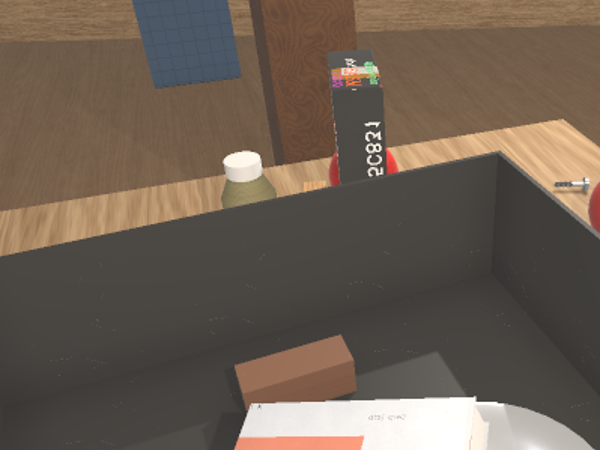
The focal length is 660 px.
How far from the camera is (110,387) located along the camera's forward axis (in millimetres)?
512

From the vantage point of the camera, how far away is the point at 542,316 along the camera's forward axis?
1.620 ft

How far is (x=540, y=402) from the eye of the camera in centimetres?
43.7

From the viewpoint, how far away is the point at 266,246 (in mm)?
500

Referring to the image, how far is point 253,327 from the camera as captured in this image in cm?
53.3

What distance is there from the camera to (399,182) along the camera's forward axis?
50.1cm

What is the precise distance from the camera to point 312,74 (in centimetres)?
175.5

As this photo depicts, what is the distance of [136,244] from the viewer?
1.554ft

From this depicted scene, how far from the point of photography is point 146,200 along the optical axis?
2.492 ft
